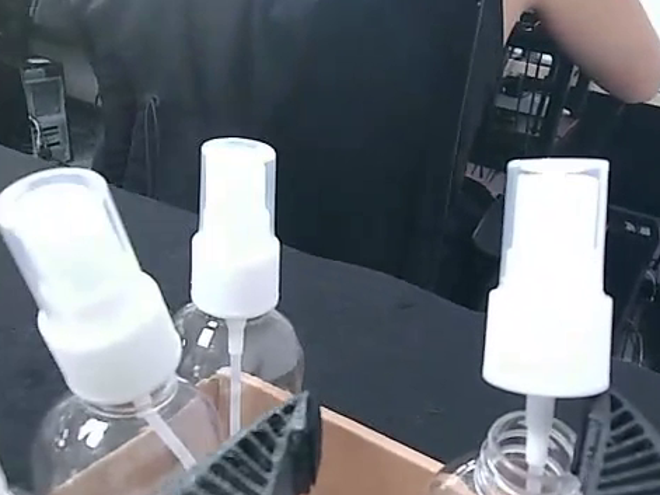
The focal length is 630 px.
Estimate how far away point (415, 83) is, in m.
0.487
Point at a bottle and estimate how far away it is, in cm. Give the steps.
Pixel: (231, 326)
Edges: (218, 139), (242, 370)
Span in the image = √((242 - 218)² + (370 - 139)²) = 232 px
Real span ≈ 6.1 cm
Depth = focal length · real span / span in the image = 630 · 6.1 / 232 = 16.6 cm
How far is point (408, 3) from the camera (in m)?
0.455
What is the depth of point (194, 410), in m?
0.141
